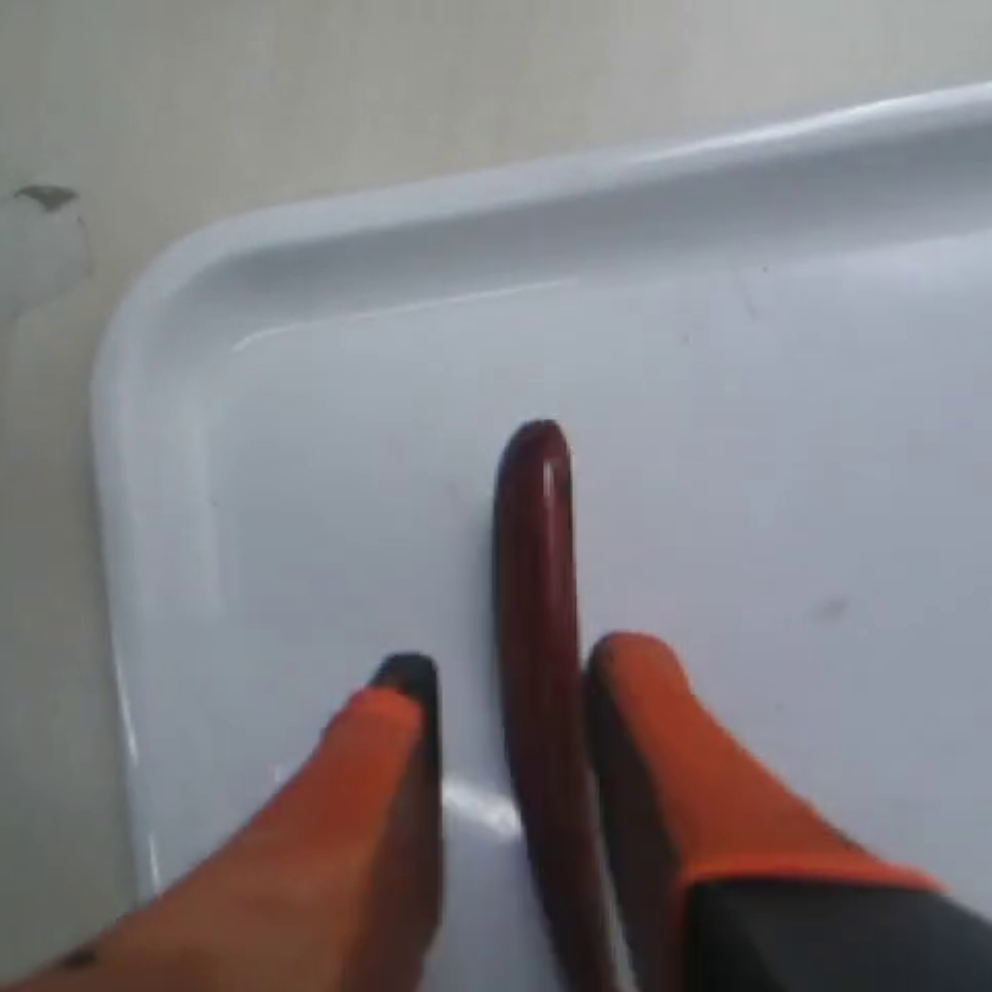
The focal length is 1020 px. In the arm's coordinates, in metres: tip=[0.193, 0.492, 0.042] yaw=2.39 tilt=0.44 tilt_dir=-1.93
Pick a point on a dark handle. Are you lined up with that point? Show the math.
Dark handle: at (536, 556)
Going straight down, the gripper lands at: (545, 701)
Error right in the picture ≈ -0.002 m
Error up in the picture ≈ 0.020 m
Picture right, in the arm's axes = (cos(yaw), sin(yaw)) = (cos(2.39), sin(2.39)) = (-0.731, 0.683)
Picture up, in the arm's axes = (-sin(yaw), cos(yaw)) = (-0.683, -0.731)
Move = error right × picture right + error up × picture up = -0.002 × (-0.731, 0.683) + 0.020 × (-0.683, -0.731) = (-0.012, -0.016) m
New position = tip + move = (0.193, 0.492) + (-0.012, -0.016) = (0.181, 0.476) m
Length of the move = √((-0.012)² + (-0.016)²) = 0.02000 m
Lined up (within 0.02 m)? 0.02000 ≥ 0.02, so no
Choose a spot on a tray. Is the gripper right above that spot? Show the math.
Tray: at (885, 412)
Going straight down, the gripper lands at: (545, 701)
Error right in the picture ≈ 0.049 m
Error up in the picture ≈ 0.043 m
Picture right, in the arm's axes = (cos(yaw), sin(yaw)) = (cos(2.39), sin(2.39)) = (-0.731, 0.683)
Picture up, in the arm's axes = (-sin(yaw), cos(yaw)) = (-0.683, -0.731)
Move = error right × picture right + error up × picture up = 0.049 × (-0.731, 0.683) + 0.043 × (-0.683, -0.731) = (-0.065, 0.002) m
New position = tip + move = (0.193, 0.492) + (-0.065, 0.002) = (0.128, 0.494) m
Length of the move = √((-0.065)² + 0.002²) = 0.065 m
Lined up (within 0.02 m)? 0.065 ≥ 0.02, so no
